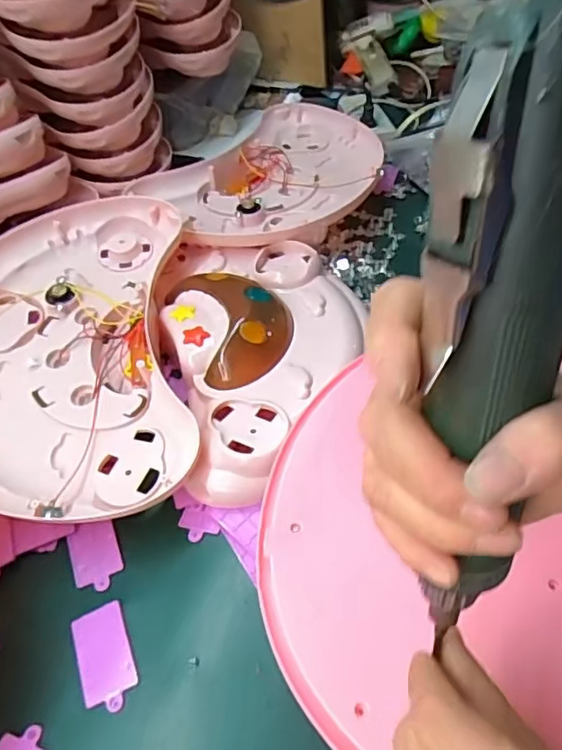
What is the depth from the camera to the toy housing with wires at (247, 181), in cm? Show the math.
Opposite edges: (184, 239), (376, 134)
Real span parallel to the image plane ≈ 26.5 cm
Apparent span = √((376 − 184)² + (239 − 134)²) = 219 px
Focal length ≈ 580 px
Depth = focal length × real span / apparent span = 580 × 26.5 / 219 = 70.2 cm
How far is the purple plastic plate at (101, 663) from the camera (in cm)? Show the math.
Opposite edges: (96, 609), (115, 712)
Real span parallel to the image plane ≈ 6.9 cm
Apparent span = √((115 − 96)² + (712 − 609)²) = 105 px
Depth = focal length × real span / apparent span = 580 × 6.9 / 105 = 38.1 cm
